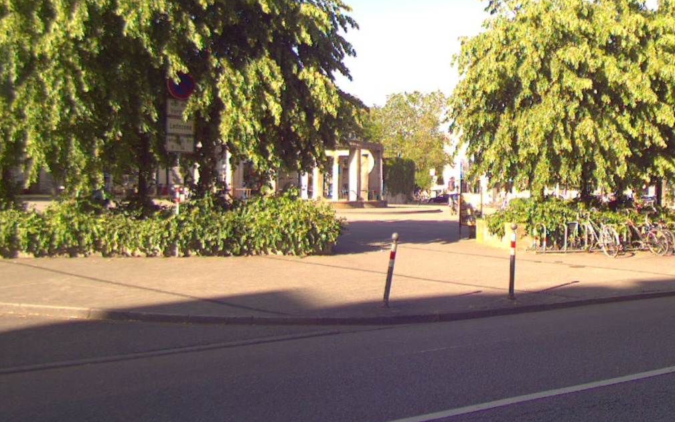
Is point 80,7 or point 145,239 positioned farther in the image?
point 145,239

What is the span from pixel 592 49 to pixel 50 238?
12.5 meters

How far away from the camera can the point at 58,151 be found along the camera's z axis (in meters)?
13.6

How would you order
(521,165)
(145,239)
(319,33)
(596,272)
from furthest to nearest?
(521,165) → (319,33) → (145,239) → (596,272)

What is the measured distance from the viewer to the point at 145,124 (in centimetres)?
1338

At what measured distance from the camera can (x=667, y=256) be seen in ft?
44.9

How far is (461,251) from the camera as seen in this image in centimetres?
1450

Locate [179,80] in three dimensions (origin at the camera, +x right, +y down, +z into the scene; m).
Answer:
(-3.18, -2.59, 13.91)

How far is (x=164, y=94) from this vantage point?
1373cm

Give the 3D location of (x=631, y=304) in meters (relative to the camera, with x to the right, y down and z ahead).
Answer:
(4.06, 1.25, 8.73)

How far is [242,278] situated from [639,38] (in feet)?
39.4

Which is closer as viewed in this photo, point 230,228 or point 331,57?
point 230,228

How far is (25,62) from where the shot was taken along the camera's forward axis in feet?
48.6

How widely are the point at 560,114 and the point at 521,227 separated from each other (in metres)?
2.81

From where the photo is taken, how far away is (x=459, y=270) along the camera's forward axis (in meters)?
11.7

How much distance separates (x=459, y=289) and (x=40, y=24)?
8.72m

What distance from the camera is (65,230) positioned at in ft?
44.9

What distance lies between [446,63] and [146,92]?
8.57 meters

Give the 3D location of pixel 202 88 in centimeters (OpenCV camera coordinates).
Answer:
(-265, -236, 1350)

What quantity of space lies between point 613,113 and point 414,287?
8321 millimetres

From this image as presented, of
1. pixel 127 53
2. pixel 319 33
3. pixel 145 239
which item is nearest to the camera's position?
pixel 127 53

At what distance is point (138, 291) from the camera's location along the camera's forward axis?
375 inches

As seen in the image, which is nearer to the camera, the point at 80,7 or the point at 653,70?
the point at 80,7
